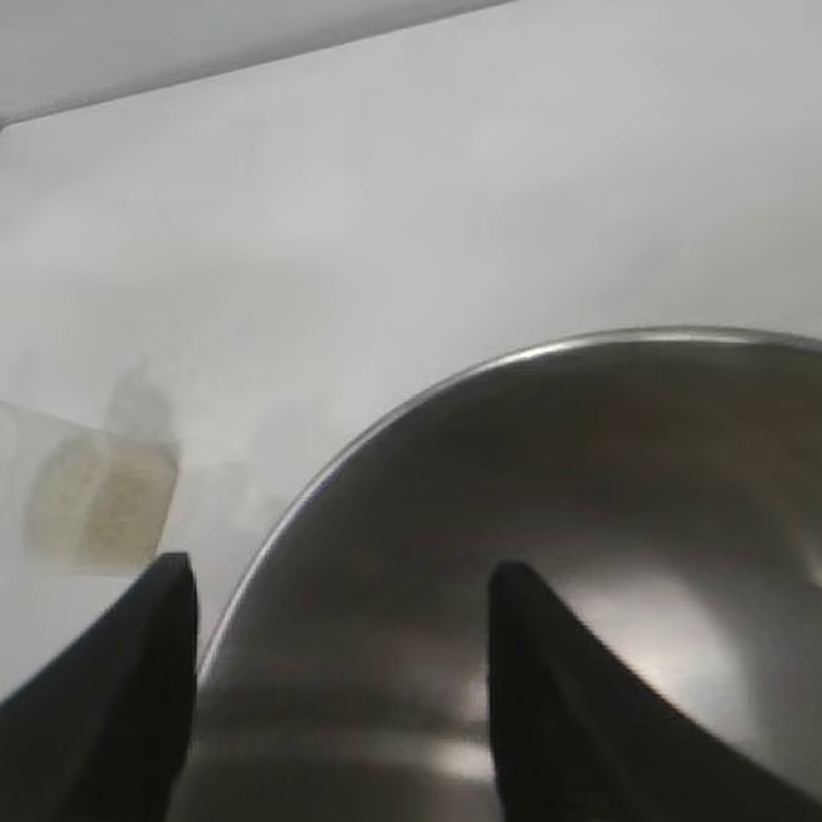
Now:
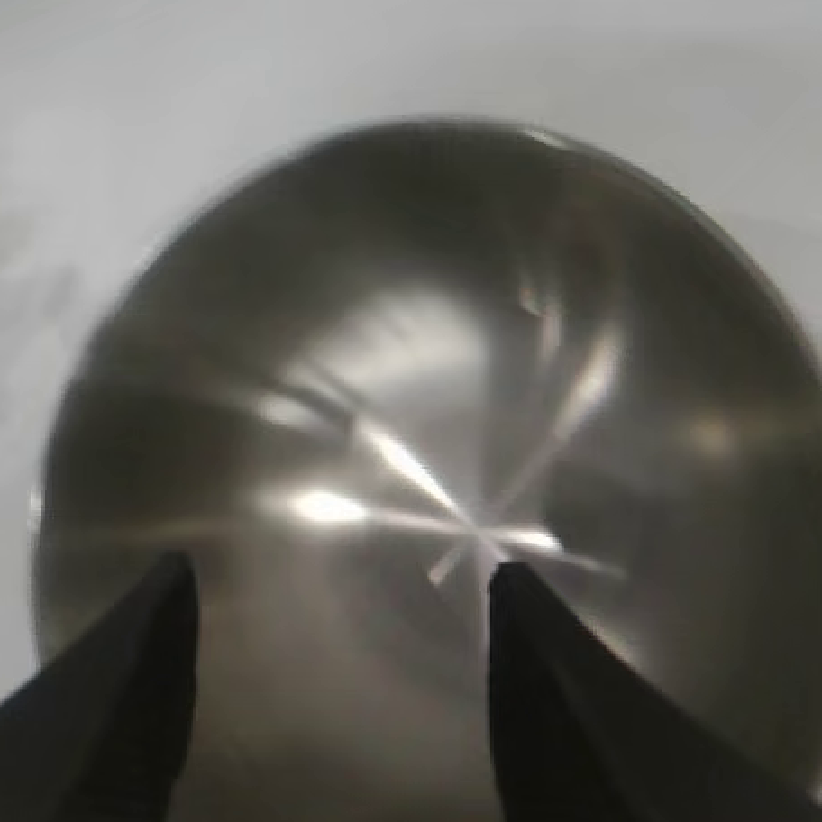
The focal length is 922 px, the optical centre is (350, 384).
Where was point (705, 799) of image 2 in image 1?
on the gripper
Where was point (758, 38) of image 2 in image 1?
out of view
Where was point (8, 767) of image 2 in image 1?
on the gripper
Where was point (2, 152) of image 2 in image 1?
[197, 410]
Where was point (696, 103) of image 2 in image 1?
out of view
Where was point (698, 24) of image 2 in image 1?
out of view
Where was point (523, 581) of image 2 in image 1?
on the gripper
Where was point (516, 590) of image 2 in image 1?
on the gripper
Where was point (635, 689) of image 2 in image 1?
on the gripper
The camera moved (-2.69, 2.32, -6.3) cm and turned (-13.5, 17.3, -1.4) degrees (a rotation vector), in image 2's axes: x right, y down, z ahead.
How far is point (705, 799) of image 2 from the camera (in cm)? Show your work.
In image 1: it moves with the camera, so can't triangulate
Depth by eye ≈ 7.2 cm
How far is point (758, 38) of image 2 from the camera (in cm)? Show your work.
In image 1: out of view, so can't triangulate
Depth by eye ≈ 31.2 cm
